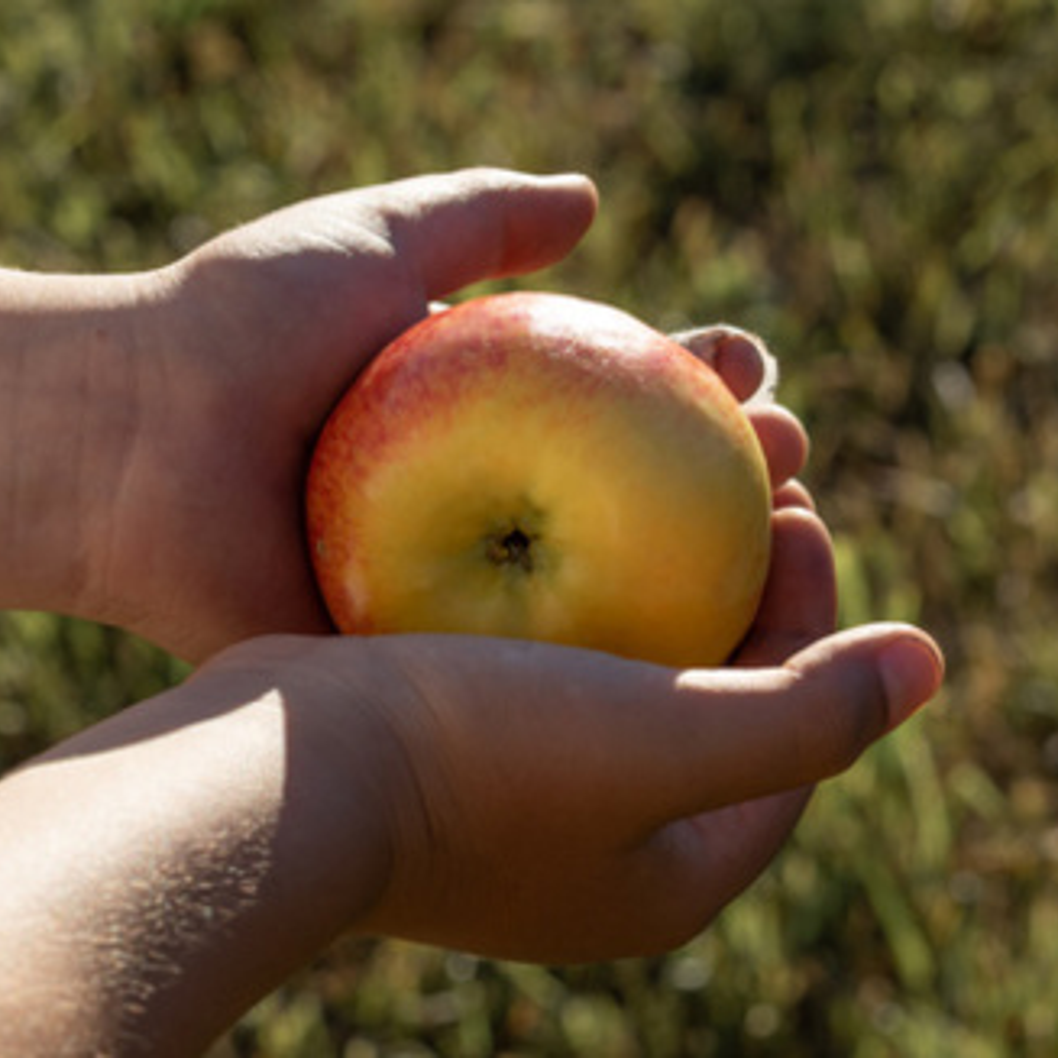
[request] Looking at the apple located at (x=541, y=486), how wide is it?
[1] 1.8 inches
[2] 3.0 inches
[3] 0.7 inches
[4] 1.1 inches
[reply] 2
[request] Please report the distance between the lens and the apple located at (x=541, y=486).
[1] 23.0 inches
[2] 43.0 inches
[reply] 1
